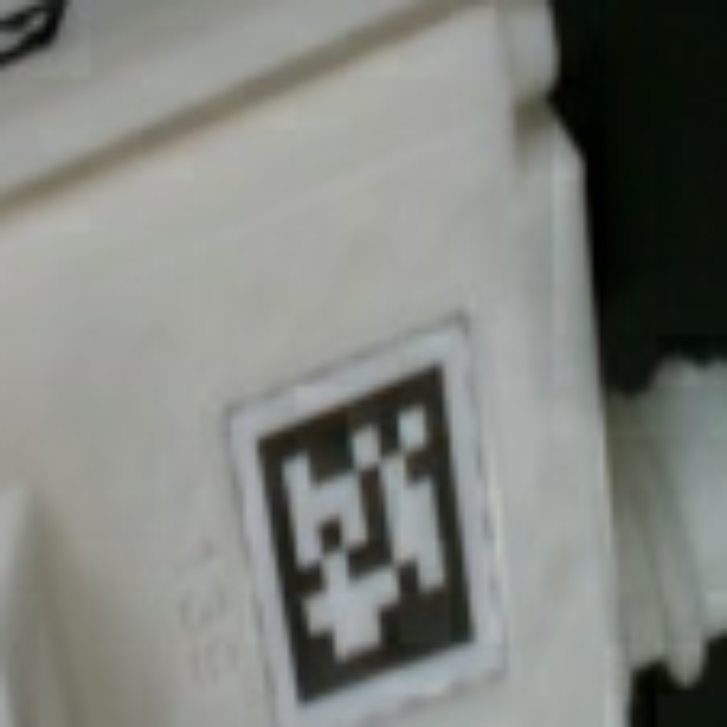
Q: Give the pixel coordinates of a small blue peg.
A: not in frame
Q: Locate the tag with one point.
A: (363, 530)
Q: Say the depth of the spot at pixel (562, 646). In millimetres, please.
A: 115
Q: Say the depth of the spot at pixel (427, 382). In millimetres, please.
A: 106
